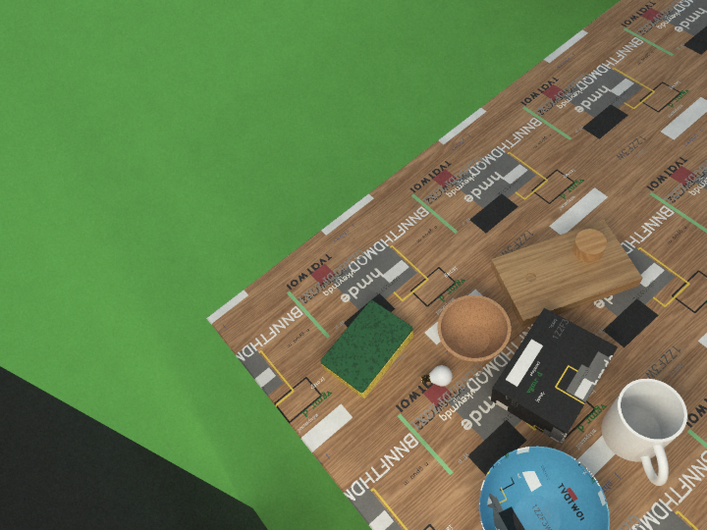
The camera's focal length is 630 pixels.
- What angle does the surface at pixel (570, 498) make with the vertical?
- 48°
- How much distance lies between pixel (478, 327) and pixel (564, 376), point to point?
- 138 millimetres
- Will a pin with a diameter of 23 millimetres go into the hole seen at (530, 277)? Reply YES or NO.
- NO
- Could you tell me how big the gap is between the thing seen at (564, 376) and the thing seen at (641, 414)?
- 26 millimetres
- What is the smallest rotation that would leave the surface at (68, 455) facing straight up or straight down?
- 90°
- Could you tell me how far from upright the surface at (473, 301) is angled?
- 19°
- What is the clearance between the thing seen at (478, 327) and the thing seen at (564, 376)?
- 15 millimetres
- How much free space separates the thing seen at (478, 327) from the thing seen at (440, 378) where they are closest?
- 17 millimetres
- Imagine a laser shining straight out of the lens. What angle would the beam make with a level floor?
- 59°
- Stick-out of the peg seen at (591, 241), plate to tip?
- 22 millimetres
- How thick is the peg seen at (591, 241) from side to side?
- 41 millimetres
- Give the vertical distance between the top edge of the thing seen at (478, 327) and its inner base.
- 40 millimetres
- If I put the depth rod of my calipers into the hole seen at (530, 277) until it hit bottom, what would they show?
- 4 millimetres
